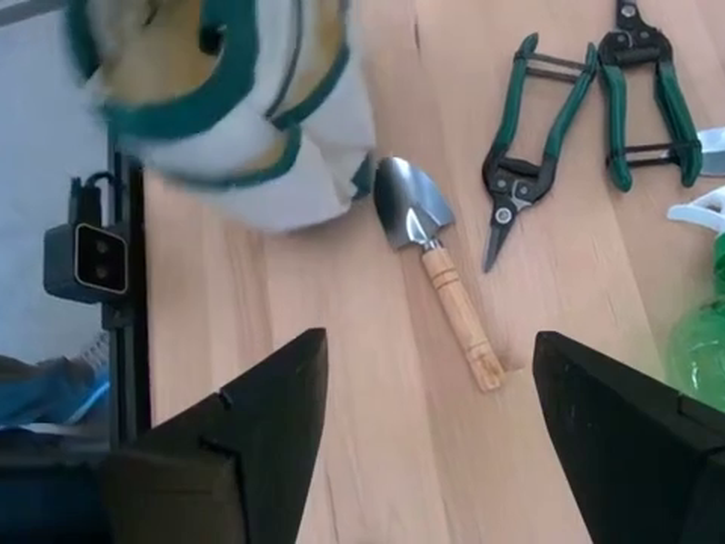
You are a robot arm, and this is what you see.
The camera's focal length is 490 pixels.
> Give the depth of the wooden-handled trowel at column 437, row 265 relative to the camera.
I'd say 312 mm.
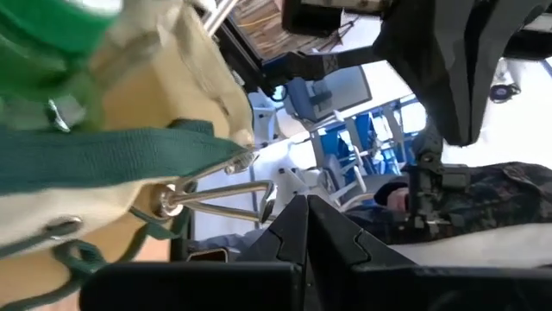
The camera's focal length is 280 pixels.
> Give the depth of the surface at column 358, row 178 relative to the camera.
I'd say 3303 mm.
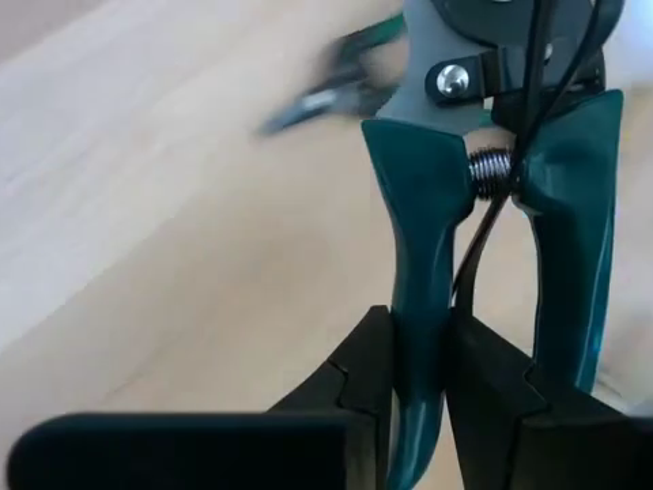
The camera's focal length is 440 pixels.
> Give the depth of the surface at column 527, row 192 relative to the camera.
I'd say 89 mm.
